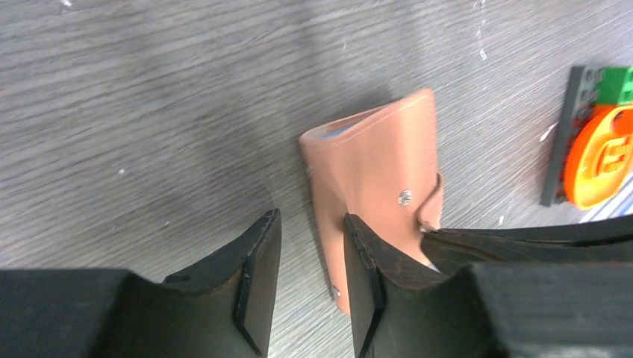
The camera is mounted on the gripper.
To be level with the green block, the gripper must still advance 15.7 cm.
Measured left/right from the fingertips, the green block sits 26.1 cm to the right.
